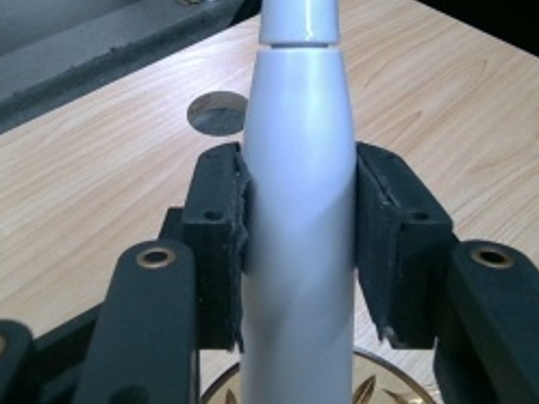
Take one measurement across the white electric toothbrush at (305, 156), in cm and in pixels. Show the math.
Actual span ≈ 2.2 cm
Endpoints: (244, 155), (355, 157)
Span in pixels = √((355 - 244)² + (157 - 155)²) = 111 px
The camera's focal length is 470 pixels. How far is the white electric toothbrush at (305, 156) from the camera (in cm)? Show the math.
Depth = focal length × actual span / span in pixels = 470 × 2.2 / 111 = 9.3 cm
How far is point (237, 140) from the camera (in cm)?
32.9
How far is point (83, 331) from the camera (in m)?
0.07
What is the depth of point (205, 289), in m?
0.08
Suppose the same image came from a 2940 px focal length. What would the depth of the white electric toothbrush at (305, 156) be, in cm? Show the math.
Depth = focal length × actual span / span in pixels = 2940 × 2.2 / 111 = 58.3 cm
